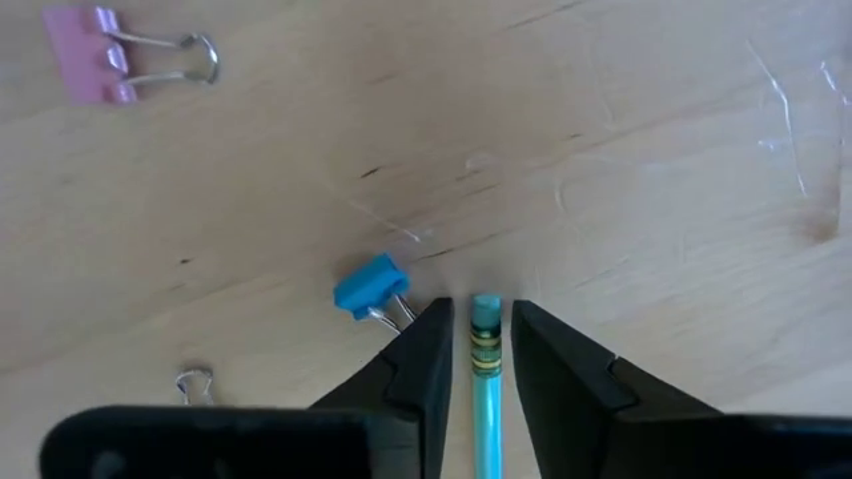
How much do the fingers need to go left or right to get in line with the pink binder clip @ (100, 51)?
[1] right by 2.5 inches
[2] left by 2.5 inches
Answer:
[2]
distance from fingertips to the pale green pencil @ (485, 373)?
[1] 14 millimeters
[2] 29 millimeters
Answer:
[1]
